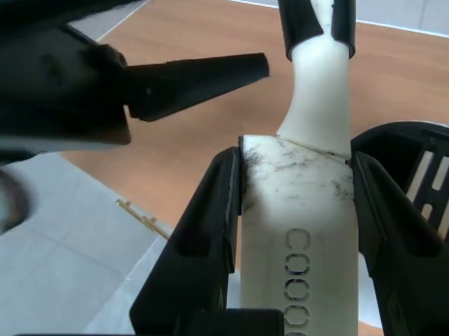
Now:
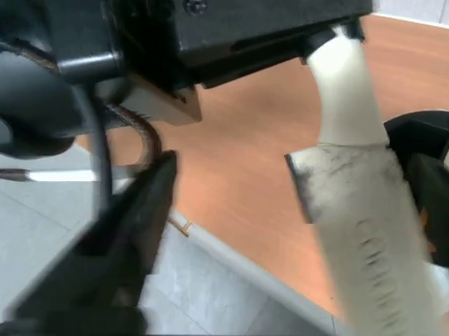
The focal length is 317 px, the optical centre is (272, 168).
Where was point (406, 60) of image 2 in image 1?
[386, 66]
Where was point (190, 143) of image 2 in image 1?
[172, 153]
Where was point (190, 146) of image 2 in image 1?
[172, 156]
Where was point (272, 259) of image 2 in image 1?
hidden
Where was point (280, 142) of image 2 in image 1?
hidden
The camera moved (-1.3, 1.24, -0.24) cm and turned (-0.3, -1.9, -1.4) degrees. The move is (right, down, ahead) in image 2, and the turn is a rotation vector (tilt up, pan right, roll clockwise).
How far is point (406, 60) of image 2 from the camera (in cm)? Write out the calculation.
Same point in image 1: (386, 66)
Lens distortion: small
Without the rotation = (386, 66) rotated by (0.3, 1.9, 1.4) degrees = (401, 66)
Shift in y = 66 - 60 = 6 px, too small to triangulate
Estimated depth ≈ 65.2 cm
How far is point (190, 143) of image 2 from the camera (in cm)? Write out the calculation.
Same point in image 1: (172, 153)
Lens distortion: small
Without the rotation = (172, 153) rotated by (0.3, 1.9, 1.4) degrees = (184, 149)
Shift in x = 184 - 190 = -6 px, too small to triangulate
Estimated depth ≈ 63.2 cm
